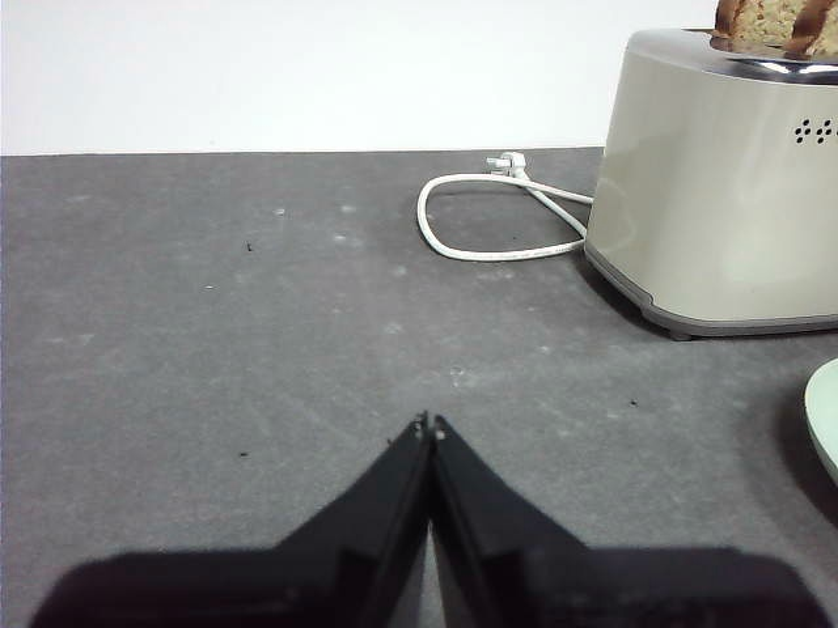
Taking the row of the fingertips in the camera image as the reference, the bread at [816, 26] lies above it.
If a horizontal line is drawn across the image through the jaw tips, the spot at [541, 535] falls below it.
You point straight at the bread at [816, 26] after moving 22 centimetres to the right and 11 centimetres up.
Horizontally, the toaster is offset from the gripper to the right.
